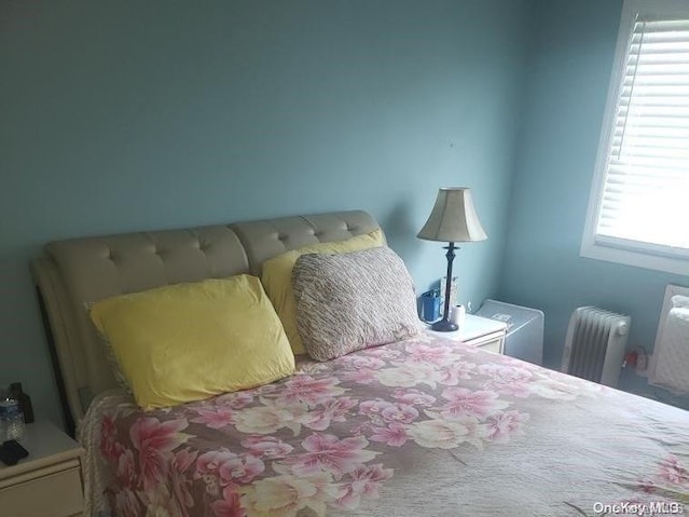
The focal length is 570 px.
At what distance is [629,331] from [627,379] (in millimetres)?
284

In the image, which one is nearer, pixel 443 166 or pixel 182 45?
pixel 182 45

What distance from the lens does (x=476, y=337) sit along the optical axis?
2907mm

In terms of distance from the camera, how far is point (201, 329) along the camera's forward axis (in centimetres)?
185

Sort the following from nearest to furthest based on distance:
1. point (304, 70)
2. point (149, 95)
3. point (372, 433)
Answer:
point (372, 433), point (149, 95), point (304, 70)

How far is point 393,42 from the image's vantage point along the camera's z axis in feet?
9.17

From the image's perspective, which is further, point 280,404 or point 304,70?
point 304,70

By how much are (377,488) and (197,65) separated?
65.1 inches

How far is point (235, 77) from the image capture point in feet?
7.50

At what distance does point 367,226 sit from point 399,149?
50 cm

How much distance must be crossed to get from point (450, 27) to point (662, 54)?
109 cm

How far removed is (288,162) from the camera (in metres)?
2.53

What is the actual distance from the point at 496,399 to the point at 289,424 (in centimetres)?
70

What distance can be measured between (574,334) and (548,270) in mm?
454

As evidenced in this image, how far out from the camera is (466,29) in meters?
3.10

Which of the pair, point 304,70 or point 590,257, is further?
point 590,257

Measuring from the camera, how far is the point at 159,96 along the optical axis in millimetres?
2103

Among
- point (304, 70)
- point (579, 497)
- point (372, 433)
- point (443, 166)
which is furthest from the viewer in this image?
point (443, 166)

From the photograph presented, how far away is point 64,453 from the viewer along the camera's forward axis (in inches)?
64.6

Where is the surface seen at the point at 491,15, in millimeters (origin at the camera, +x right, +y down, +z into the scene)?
(827, -1369, 3198)

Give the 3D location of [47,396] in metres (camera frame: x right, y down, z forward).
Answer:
(-1.05, 0.49, 2.00)

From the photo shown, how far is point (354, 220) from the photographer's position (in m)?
2.70

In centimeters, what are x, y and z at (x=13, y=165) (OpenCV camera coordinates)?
(-107, -30, 184)
